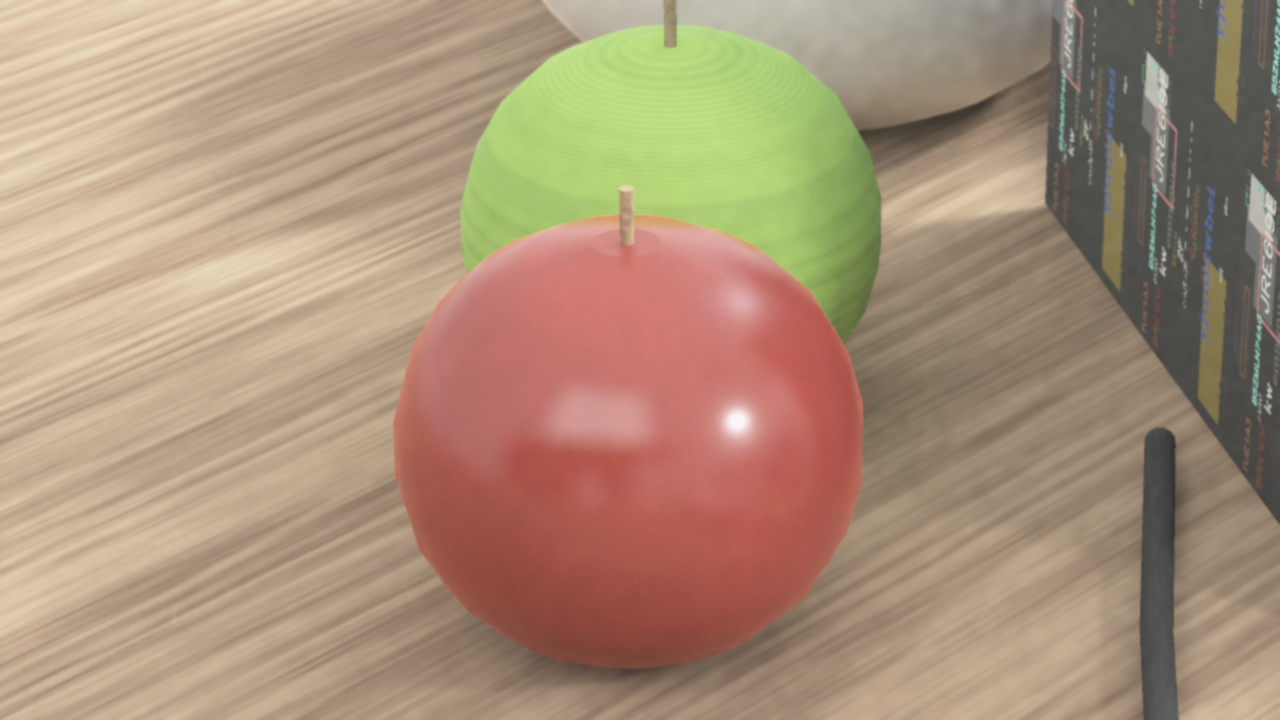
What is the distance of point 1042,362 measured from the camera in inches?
32.87

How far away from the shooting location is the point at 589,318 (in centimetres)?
68.7

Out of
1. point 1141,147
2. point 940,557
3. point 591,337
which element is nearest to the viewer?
point 591,337

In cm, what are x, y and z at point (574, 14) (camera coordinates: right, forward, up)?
(-1.5, 92.5, 7.9)

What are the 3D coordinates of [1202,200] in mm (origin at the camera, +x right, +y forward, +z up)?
(110, 796, 31)

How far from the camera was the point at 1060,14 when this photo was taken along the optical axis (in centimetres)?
88.0

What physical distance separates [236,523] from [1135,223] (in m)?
0.200

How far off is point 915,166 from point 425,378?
9.92 inches

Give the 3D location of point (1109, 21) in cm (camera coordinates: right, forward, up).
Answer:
(9.8, 84.5, 7.0)

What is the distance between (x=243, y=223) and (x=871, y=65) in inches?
5.65

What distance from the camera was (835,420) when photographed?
0.699m

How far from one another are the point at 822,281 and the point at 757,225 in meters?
0.020

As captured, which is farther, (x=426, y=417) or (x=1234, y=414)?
(x=1234, y=414)

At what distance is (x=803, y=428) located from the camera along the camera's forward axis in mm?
691

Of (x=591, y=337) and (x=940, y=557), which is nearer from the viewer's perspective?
(x=591, y=337)

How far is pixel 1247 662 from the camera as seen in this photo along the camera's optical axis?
0.724 meters

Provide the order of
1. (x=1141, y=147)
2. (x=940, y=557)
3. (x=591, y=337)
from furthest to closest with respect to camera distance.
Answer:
(x=1141, y=147)
(x=940, y=557)
(x=591, y=337)

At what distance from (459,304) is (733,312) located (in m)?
0.049

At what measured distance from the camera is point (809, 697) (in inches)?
28.13

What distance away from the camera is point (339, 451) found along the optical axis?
80.2 centimetres

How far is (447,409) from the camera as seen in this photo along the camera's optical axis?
693 millimetres

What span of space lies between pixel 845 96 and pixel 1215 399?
0.146 meters
